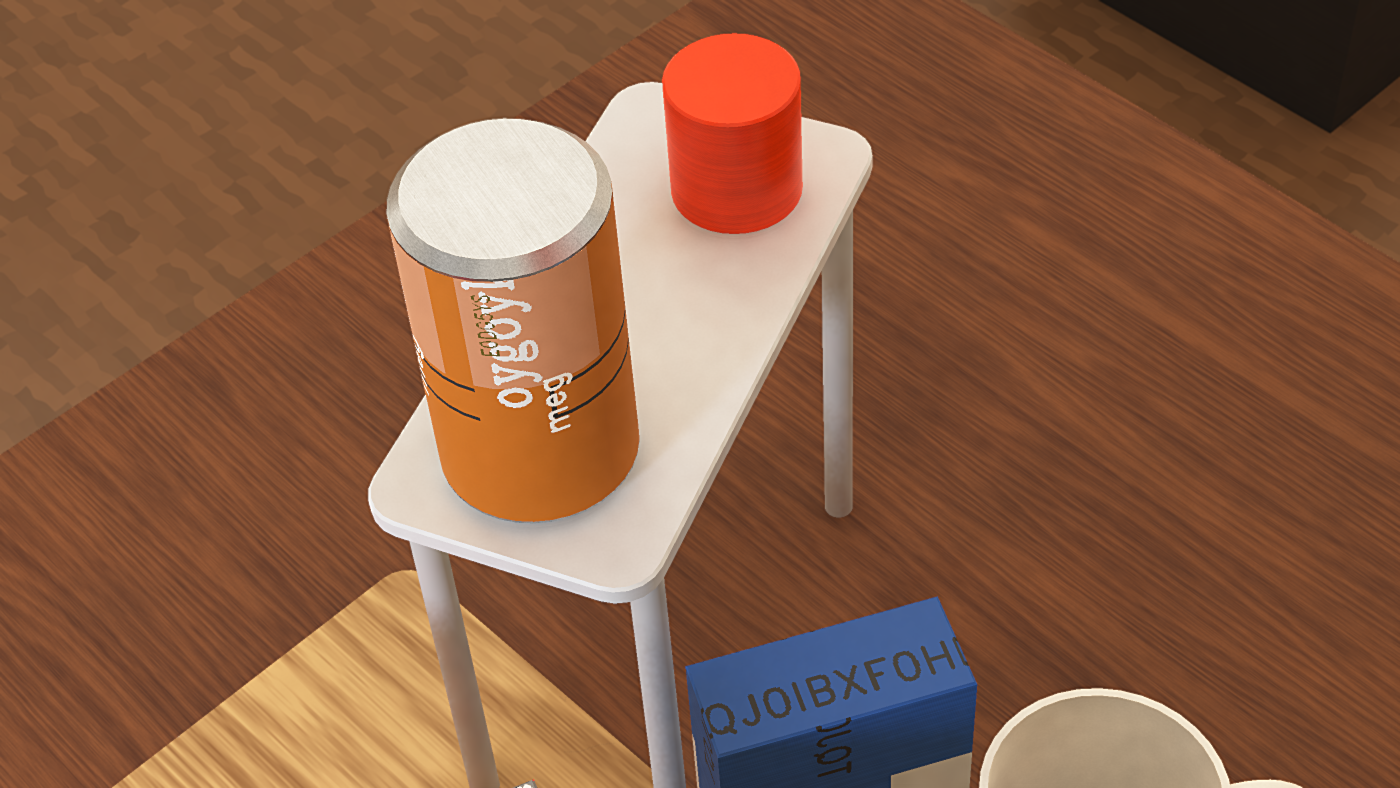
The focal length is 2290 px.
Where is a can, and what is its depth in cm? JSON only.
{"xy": [518, 316], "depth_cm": 65.9}
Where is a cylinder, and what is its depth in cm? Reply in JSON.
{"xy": [734, 132], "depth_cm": 77.9}
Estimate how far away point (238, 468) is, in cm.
102.2
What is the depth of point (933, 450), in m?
1.009
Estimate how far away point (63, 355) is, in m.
2.309
